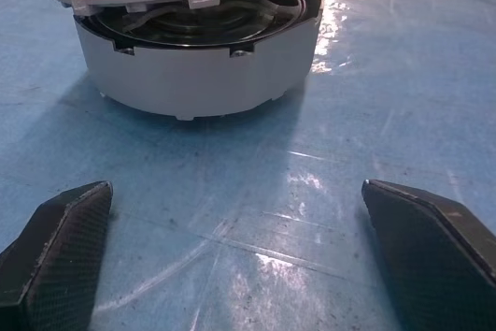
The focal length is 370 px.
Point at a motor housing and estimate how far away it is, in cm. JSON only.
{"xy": [195, 74], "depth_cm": 10.9}
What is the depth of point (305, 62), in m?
0.123
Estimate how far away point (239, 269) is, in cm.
9.7
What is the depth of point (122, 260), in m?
0.099
